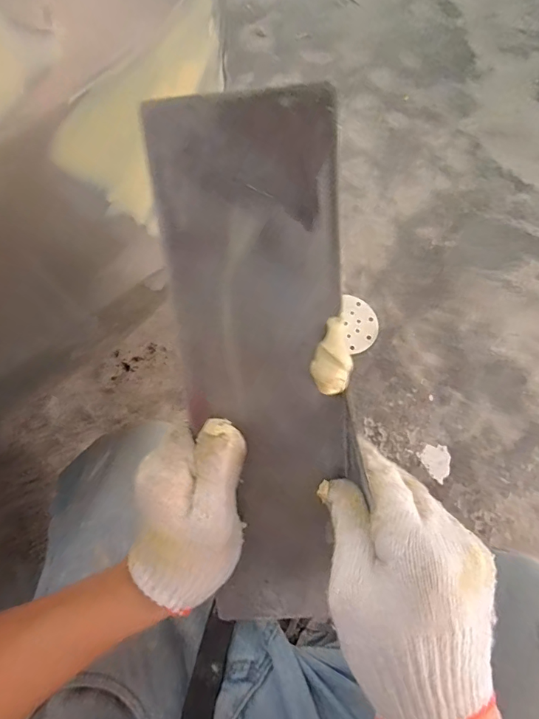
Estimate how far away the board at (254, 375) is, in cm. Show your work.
Endpoints: (240, 92), (294, 618)
Real size: about 32.5 cm
Size in the image = sqrt((294 - 240)^2 + (618 - 92)^2) = 529 px
Focal length: about 430 px
Distance = focal length * real size / size in the image = 430 * 32.5 / 529 = 26.4 cm
